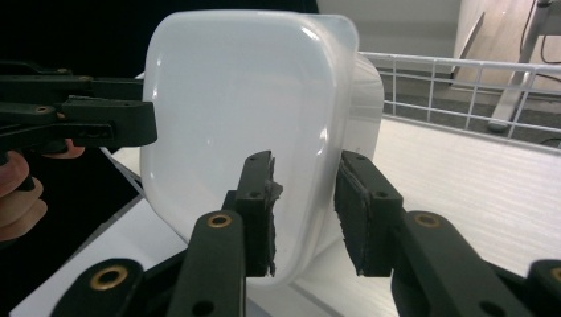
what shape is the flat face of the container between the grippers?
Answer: rectangle with rounded corners
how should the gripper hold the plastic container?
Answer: gently by its edge, without squashing it
What depth would a depth sensor at the camera report for the spot at pixel (480, 36)?
Answer: The scene depth at the spot at pixel (480, 36) is 178.7 cm.
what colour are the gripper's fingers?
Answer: black
